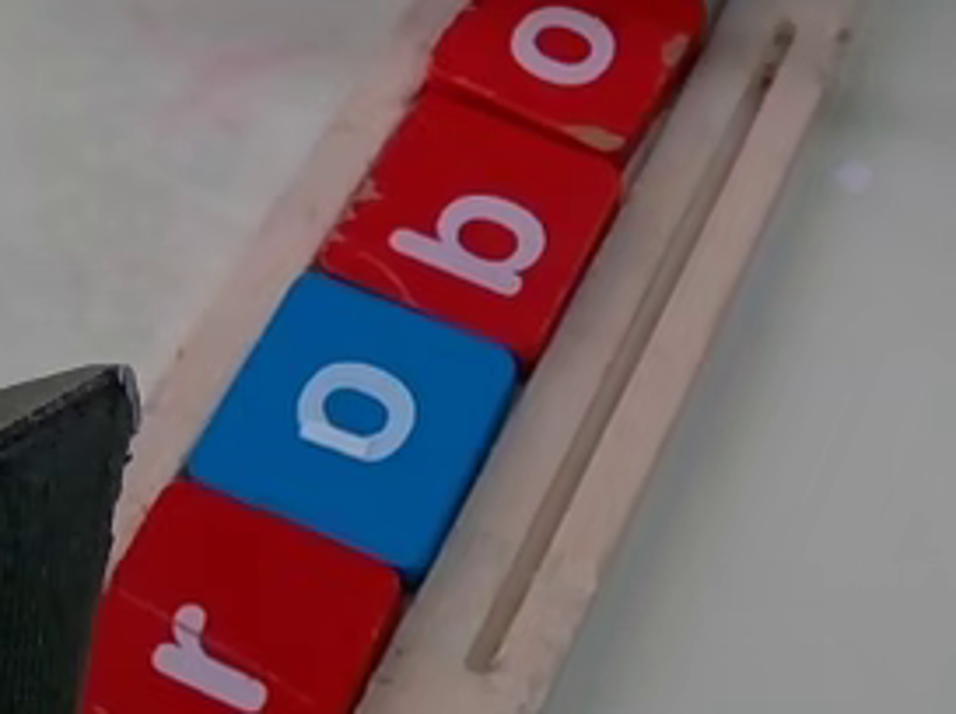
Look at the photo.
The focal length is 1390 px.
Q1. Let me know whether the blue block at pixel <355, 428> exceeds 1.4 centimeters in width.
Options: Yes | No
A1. Yes

